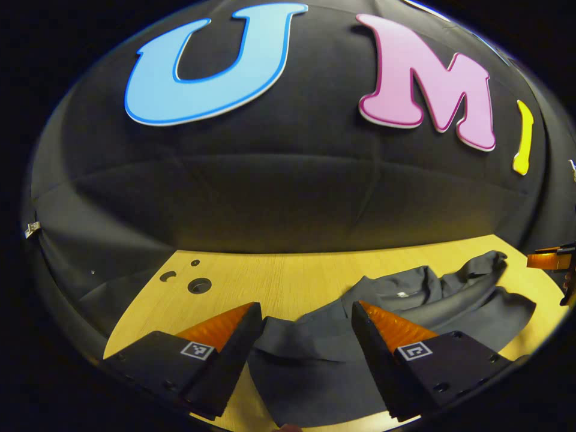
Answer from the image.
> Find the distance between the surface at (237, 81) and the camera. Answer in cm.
20.7 centimetres
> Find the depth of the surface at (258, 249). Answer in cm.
42.7 centimetres
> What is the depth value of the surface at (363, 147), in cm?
27.5 centimetres
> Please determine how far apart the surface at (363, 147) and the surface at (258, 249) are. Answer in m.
0.322 metres
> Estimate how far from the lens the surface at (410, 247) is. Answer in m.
0.425 metres
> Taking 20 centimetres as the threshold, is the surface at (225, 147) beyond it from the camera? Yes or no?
yes
